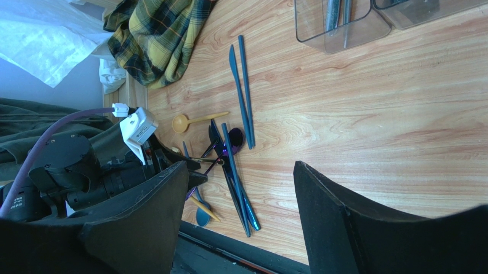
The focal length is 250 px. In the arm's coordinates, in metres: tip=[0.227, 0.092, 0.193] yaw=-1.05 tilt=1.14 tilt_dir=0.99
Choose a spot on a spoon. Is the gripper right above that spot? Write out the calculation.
Spoon: pixel (182, 122)
Spot straight below the gripper: (355, 157)
Error right in the picture ≈ -0.359 m
Error up in the picture ≈ 0.074 m
Picture right, in the arm's axes = (cos(yaw), sin(yaw)) = (cos(-1.05), sin(-1.05)) = (0.498, -0.867)
Picture up, in the arm's axes = (-sin(yaw), cos(yaw)) = (0.867, 0.498)
Move = error right × picture right + error up × picture up = -0.359 × (0.498, -0.867) + 0.074 × (0.867, 0.498) = (-0.115, 0.348) m
Target = tip + move = (0.227, 0.092) + (-0.115, 0.348) = (0.112, 0.440) m
Length of the move = √((-0.115)² + 0.348²) = 0.367 m
Lined up (within 0.02 m)? 0.367 ≥ 0.02, so no
